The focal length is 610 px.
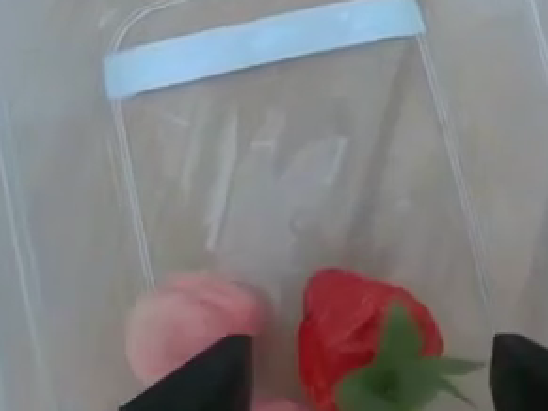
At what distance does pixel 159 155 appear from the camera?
160mm

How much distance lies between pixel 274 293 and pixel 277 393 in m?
0.024

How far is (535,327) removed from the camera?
0.143 m

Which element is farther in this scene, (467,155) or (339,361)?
(467,155)

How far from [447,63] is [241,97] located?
53mm

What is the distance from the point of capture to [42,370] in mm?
154

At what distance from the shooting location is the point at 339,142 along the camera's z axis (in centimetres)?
15.5

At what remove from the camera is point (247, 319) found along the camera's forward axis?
0.143 meters

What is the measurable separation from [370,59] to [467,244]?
0.174 feet

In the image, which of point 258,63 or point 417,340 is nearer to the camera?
point 417,340

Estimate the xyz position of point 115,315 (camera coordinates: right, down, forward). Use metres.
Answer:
(-0.039, 0.028, 0.154)

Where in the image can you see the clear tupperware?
(279,198)

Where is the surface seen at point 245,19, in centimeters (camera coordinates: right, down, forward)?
(-0.7, -4.7, 16.3)

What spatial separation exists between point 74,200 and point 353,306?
3.02 inches

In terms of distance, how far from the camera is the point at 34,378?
154 mm

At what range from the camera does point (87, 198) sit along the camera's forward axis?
16.0 cm

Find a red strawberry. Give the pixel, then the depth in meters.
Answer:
(358, 353), 0.129 meters

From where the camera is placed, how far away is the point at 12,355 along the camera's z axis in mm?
155
